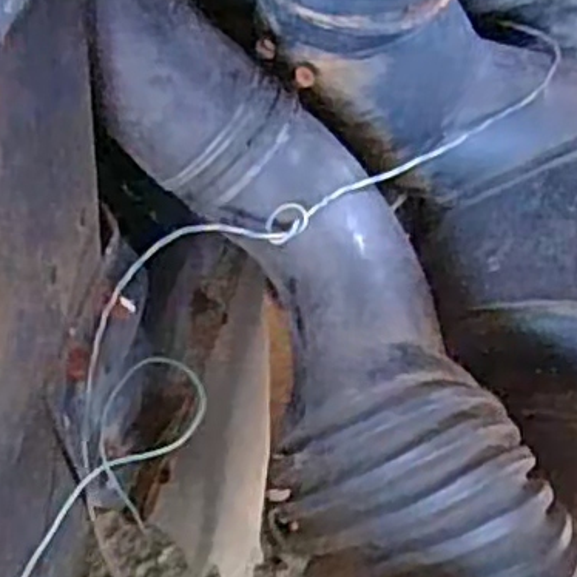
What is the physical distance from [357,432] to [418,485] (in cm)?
3.5

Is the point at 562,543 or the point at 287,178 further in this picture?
the point at 287,178

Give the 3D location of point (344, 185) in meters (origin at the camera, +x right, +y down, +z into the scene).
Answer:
(0.028, -0.052, 0.479)

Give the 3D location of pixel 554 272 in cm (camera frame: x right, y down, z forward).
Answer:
(13.6, -0.8, 48.9)

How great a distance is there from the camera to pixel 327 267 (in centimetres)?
46.2

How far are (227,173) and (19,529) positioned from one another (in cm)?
18.7

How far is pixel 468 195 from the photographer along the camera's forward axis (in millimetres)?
544

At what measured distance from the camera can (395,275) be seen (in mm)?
473

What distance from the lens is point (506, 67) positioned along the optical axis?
0.535 meters

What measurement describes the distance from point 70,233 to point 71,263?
0.050 ft

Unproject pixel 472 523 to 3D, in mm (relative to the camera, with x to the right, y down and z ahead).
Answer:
(77, 98, 402)

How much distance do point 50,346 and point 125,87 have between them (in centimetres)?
12.2

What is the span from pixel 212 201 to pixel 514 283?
162 mm

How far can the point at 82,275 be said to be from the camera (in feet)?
1.403

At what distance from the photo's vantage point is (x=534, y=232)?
19.78 inches

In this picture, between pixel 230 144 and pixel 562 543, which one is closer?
pixel 562 543

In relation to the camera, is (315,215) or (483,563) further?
(315,215)

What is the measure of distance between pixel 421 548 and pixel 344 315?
11.1cm

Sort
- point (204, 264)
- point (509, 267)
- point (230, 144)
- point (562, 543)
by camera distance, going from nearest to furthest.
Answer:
1. point (562, 543)
2. point (230, 144)
3. point (509, 267)
4. point (204, 264)

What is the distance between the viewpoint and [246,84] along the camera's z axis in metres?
0.447

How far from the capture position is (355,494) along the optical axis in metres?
0.425

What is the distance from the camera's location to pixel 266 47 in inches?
19.17

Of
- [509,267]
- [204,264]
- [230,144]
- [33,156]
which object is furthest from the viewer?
[204,264]
